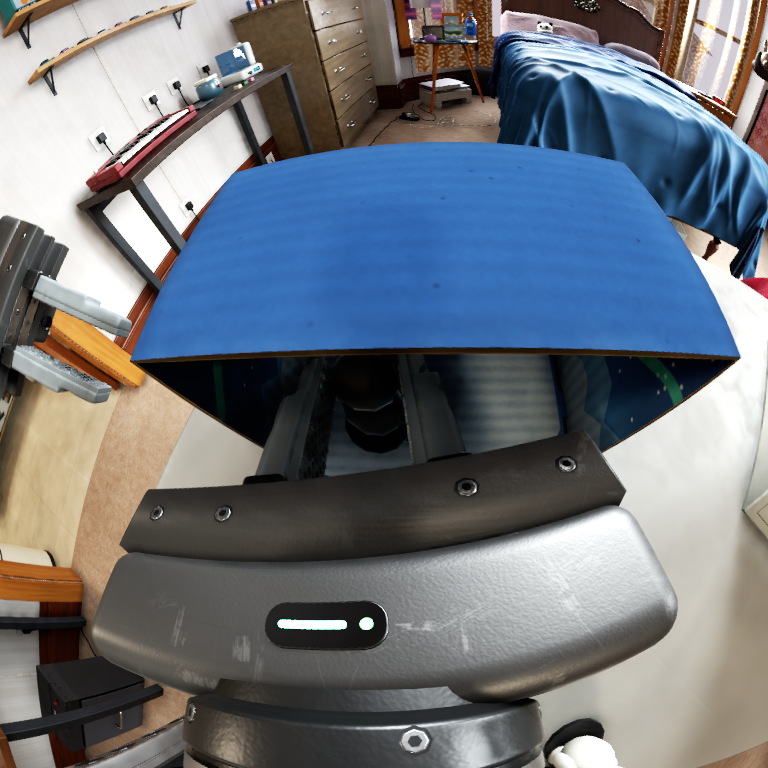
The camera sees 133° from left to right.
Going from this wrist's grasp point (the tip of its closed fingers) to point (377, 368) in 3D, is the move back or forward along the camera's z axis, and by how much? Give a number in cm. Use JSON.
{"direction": "back", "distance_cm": 2.0}

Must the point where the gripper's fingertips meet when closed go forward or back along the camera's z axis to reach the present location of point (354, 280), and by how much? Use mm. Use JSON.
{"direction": "back", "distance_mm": 83}

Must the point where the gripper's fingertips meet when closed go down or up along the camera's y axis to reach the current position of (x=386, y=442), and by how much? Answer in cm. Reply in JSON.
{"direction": "down", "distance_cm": 3.9}

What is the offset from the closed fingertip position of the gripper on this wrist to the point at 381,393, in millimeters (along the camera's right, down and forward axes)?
(8, 11, -20)

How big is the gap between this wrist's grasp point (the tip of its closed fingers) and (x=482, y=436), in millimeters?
77

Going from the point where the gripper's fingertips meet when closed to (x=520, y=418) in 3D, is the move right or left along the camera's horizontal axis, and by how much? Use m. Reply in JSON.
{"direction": "right", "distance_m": 0.087}

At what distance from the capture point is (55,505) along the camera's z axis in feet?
3.403

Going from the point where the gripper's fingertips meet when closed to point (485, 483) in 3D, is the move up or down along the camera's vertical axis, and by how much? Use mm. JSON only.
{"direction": "down", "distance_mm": 25}

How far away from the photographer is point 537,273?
0.212 feet

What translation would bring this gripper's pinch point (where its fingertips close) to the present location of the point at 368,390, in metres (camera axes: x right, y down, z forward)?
(0.003, 0.009, -0.022)

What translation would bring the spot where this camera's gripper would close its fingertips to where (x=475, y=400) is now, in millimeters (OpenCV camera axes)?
(61, 16, 34)

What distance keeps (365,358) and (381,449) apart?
0.064 metres

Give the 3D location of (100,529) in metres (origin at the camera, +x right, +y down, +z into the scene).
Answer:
(-1.233, 0.633, 0.970)

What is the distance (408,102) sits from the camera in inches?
88.07

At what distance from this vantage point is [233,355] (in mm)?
66

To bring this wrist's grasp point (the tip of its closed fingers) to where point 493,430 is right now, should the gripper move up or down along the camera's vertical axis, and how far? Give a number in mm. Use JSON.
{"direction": "down", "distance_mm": 33}

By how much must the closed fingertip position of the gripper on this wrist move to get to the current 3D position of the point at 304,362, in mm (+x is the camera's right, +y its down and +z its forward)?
(-39, -6, 44)

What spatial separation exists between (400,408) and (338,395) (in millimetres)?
31

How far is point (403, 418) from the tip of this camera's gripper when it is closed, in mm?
30

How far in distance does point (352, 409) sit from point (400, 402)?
23mm
